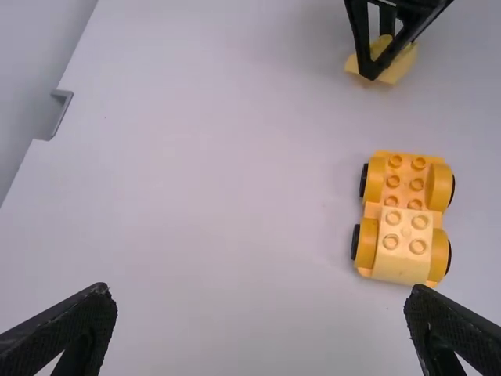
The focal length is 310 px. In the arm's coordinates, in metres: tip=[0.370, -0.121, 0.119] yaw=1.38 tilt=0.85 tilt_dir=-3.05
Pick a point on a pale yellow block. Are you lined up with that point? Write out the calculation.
Pale yellow block: at (402, 262)
Going straight down, the gripper lands at: (319, 302)
Error right in the picture ≈ 0.058 m
Error up in the picture ≈ 0.025 m
Picture right, in the arm's axes = (cos(yaw), sin(yaw)) = (cos(1.38), sin(1.38)) = (0.190, 0.982)
Picture up, in the arm's axes = (-sin(yaw), cos(yaw)) = (-0.982, 0.190)
Move = error right × picture right + error up × picture up = 0.058 × (0.190, 0.982) + 0.025 × (-0.982, 0.190) = (-0.014, 0.062) m
New position = tip + move = (0.370, -0.121) + (-0.014, 0.062) = (0.356, -0.059) m
Length of the move = √((-0.014)² + 0.062²) = 0.064 m
Lined up (within 0.02 m)? 0.064 ≥ 0.02, so no
